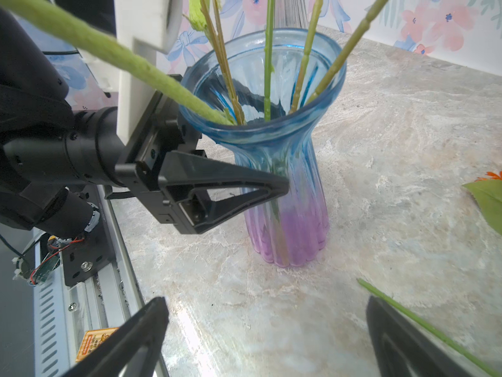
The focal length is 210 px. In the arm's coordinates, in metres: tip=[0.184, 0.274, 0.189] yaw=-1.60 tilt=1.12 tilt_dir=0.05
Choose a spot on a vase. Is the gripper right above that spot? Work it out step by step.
Vase: at (271, 140)
Where the gripper would land: (290, 338)
Gap right in the picture ≈ 0.009 m, after correcting for the viewing angle (in raw pixels, the point is left of the landing spot)
Gap up in the picture ≈ 0.072 m
Picture right, in the arm's axes = (cos(yaw), sin(yaw)) = (cos(-1.60), sin(-1.60)) = (-0.029, -1.000)
Picture up, in the arm's axes = (-sin(yaw), cos(yaw)) = (1.000, -0.029)
Move = gap right * picture right + gap up * picture up = 0.009 * (-0.029, -1.000) + 0.072 * (1.000, -0.029) = (0.072, -0.011) m
New position = tip + move = (0.184, 0.274) + (0.072, -0.011) = (0.256, 0.263) m
Length of the move = sqrt(0.072^2 + (-0.011)^2) = 0.073 m
Lined up (within 0.02 m)? 0.073 >= 0.02, so no
